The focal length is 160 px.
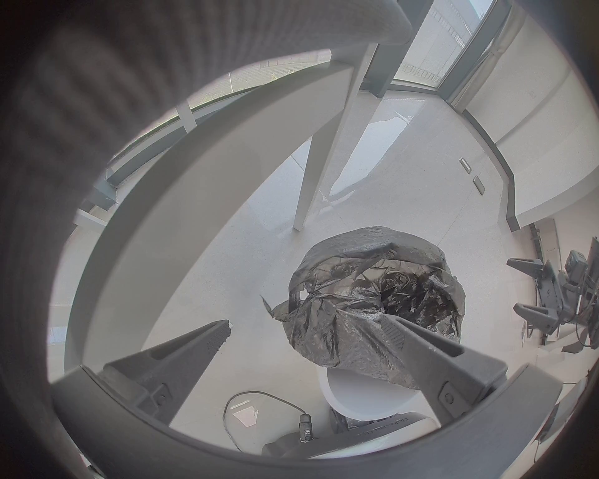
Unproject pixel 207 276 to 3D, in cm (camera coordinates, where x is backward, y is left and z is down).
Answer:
(-39.1, 24.3, 9.7)

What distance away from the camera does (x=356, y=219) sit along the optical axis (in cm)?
48.8

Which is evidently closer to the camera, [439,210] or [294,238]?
[294,238]

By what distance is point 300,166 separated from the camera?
0.518 metres

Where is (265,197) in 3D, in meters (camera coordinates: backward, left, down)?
(-0.470, 0.099, -0.125)

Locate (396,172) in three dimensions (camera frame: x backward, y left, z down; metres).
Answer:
(-0.564, -0.390, -0.271)

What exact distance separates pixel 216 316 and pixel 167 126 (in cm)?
69.5

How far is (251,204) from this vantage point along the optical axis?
460 mm

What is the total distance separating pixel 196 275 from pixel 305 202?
344 mm

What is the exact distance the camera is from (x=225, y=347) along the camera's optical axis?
1.171ft

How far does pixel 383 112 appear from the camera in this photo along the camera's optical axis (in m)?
0.687

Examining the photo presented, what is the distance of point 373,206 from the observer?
50.7cm

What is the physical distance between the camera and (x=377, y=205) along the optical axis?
50.9 cm

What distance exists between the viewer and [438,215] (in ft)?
1.775

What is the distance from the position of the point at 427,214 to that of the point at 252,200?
65.0 centimetres

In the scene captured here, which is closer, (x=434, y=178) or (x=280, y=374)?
(x=280, y=374)

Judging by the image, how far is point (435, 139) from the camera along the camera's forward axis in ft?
2.339

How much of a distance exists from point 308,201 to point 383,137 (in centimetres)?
61.8

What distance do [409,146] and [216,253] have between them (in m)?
0.943

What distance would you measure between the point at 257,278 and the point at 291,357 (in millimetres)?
229
